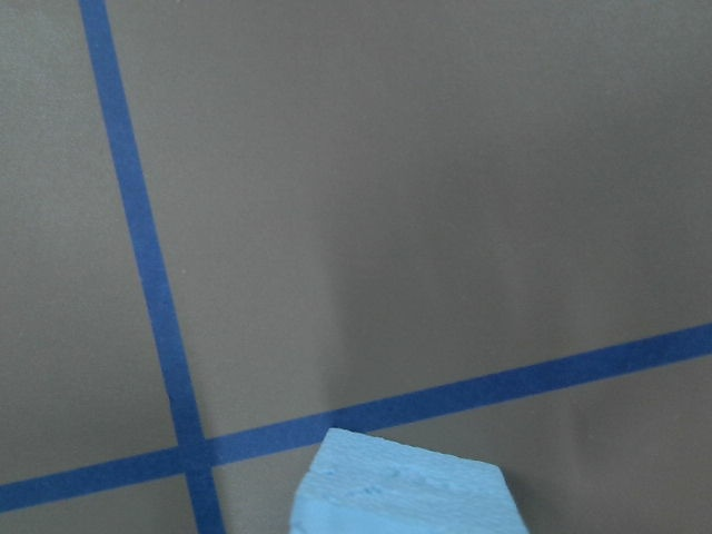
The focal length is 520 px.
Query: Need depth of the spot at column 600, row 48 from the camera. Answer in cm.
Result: 18 centimeters.
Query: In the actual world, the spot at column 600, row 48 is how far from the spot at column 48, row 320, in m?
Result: 0.22 meters.
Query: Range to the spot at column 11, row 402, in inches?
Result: 8 inches.
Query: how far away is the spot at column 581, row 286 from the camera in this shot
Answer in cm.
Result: 18 centimeters.
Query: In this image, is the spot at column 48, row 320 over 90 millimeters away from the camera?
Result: Yes.
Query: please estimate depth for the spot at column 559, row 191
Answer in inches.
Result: 7 inches.
